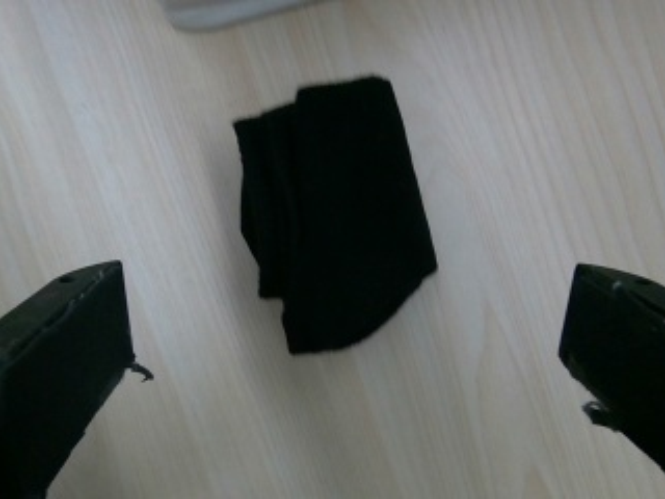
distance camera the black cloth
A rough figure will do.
191 millimeters.

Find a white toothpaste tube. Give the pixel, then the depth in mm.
I can't see the white toothpaste tube here.

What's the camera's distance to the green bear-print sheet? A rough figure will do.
This photo doesn't show any green bear-print sheet.

